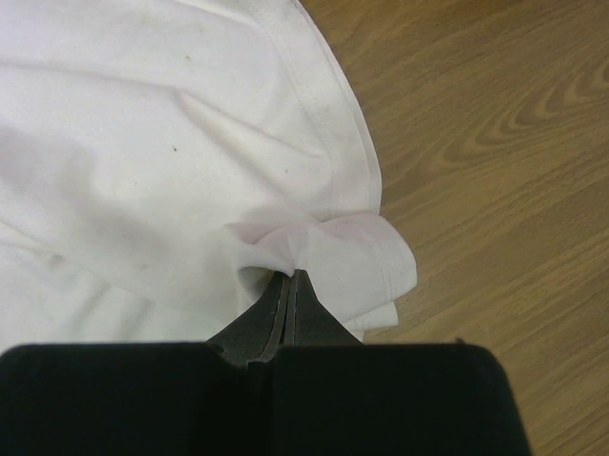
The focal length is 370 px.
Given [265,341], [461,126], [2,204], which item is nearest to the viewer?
[265,341]

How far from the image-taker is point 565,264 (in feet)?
0.77

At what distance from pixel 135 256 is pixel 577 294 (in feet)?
0.87

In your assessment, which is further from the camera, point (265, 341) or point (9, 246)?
point (9, 246)

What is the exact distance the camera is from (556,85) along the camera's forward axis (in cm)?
22.4

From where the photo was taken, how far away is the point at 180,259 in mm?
187

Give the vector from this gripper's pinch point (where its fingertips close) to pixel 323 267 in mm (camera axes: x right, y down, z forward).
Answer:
(14, -1, 41)

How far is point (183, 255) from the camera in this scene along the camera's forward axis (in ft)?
0.62

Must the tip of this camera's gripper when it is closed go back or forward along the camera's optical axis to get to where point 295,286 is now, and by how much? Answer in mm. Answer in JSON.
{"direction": "back", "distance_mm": 24}

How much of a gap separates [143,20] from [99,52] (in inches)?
1.03

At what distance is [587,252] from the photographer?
0.24 meters

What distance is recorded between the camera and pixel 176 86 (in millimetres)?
184

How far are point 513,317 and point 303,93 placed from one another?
18.5 cm

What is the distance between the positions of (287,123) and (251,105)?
2.0 cm

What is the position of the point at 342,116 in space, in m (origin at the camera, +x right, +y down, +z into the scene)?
(0.018, -0.059, 0.195)

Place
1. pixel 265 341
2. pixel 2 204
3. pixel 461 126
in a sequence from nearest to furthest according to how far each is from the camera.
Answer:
pixel 265 341 → pixel 2 204 → pixel 461 126

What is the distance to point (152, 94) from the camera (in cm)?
18.0

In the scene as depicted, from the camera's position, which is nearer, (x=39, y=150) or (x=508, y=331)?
(x=39, y=150)

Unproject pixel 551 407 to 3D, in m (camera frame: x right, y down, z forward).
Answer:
(0.160, 0.116, 0.241)

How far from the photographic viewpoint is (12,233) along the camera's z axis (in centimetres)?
17.5

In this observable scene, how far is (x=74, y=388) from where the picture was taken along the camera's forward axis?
0.103 ft

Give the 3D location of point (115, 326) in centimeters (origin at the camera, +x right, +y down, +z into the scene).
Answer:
(-9.8, 5.0, 19.1)

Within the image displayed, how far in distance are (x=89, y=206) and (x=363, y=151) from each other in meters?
0.14

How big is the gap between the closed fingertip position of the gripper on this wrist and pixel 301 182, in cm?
6.3

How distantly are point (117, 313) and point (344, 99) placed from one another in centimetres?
16.1

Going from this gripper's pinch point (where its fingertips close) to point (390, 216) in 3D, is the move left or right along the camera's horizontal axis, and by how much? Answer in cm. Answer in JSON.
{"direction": "right", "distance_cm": 5.3}

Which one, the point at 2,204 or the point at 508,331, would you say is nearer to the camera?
the point at 2,204
